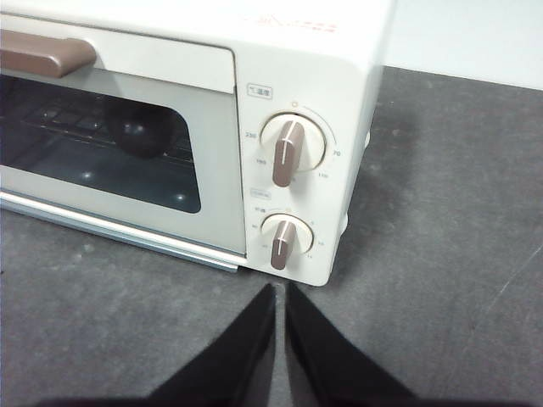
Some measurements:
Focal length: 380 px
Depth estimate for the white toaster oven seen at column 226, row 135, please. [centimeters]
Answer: 22.0 cm
